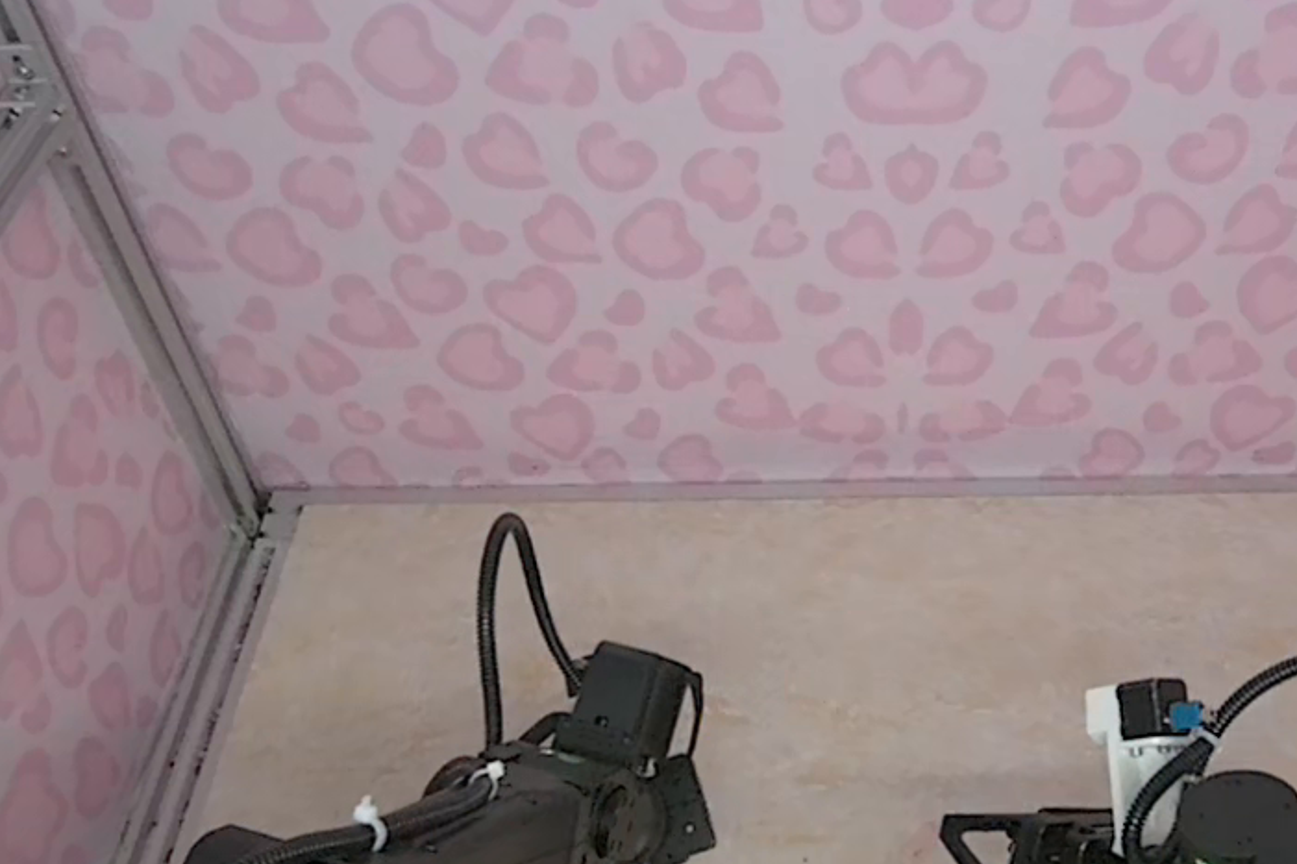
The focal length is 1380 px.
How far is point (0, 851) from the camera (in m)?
0.93
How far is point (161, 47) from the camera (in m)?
0.95
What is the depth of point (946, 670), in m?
1.11
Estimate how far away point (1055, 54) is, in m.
0.97
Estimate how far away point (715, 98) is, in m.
0.99
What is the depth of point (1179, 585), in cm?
117.0
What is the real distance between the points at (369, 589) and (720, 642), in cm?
31.4
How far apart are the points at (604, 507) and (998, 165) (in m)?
0.45
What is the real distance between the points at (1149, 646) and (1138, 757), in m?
0.41
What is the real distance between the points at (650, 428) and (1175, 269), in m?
0.46
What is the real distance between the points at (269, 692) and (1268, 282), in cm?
86.6
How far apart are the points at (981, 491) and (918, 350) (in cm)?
14.9
